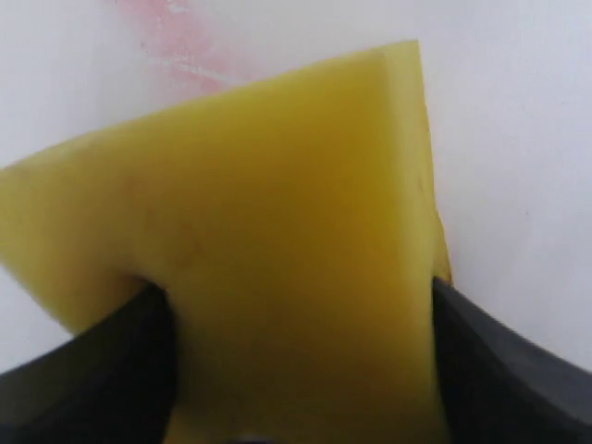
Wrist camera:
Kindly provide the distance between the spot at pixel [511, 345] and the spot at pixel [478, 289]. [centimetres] ~5.8 cm
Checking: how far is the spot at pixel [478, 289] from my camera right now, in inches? The camera is 5.3 in from the spot at pixel [478, 289].
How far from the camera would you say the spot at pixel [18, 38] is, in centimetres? Estimated at 14.8 cm.
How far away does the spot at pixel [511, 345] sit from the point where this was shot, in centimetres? The spot at pixel [511, 345] sits about 7.8 cm away.
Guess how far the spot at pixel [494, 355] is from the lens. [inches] The camera is 2.9 in from the spot at pixel [494, 355].
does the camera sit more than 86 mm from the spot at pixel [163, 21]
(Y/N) Y.
